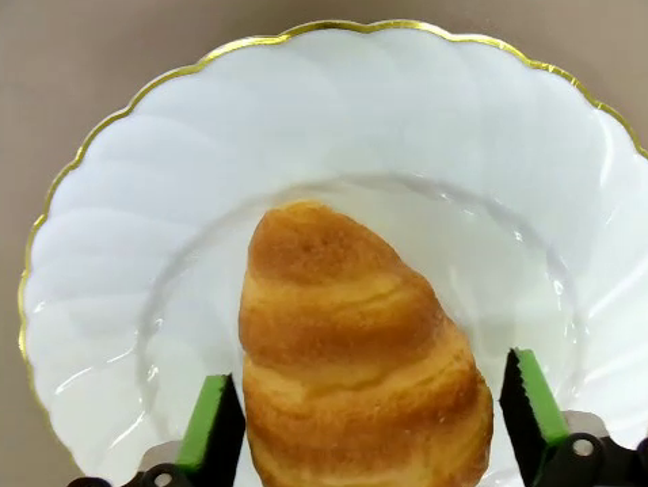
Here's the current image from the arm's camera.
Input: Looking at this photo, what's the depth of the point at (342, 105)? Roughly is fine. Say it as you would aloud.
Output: four inches
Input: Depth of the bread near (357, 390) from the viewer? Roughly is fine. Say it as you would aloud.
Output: four inches
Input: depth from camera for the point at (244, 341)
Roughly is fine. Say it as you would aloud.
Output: five inches
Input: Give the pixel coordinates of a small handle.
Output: not in view
